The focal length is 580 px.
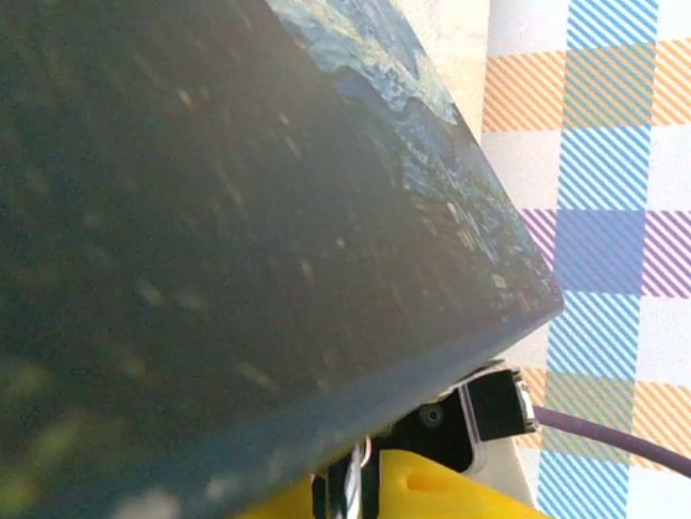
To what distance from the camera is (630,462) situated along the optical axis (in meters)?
0.584

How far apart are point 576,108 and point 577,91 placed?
0.063 ft

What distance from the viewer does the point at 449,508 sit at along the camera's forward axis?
0.072 meters

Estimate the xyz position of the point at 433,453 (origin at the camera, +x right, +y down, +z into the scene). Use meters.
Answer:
(0.030, 0.067, 0.195)

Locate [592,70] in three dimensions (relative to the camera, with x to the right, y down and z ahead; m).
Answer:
(0.268, -0.204, 0.625)

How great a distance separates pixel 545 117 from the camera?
2.107 feet

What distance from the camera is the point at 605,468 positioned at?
59.4cm

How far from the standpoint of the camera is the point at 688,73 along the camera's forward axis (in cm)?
58.5

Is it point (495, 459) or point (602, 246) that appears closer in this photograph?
point (495, 459)

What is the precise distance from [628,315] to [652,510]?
19.9 cm

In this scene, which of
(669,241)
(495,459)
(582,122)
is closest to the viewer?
(495,459)

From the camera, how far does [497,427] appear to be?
191mm

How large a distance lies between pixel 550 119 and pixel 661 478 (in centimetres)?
39.5

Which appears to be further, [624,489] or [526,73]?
[526,73]

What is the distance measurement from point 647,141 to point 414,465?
0.617m

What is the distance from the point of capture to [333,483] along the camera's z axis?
0.263 ft

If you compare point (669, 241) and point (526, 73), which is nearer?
point (669, 241)

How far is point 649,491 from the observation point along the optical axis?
576 mm

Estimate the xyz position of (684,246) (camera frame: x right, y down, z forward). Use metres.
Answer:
(0.342, -0.013, 0.577)

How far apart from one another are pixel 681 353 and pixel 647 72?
0.292 metres

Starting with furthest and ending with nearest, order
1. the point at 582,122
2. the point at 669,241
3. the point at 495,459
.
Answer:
1. the point at 582,122
2. the point at 669,241
3. the point at 495,459

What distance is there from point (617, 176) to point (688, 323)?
16.7 cm

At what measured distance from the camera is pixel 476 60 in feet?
1.865
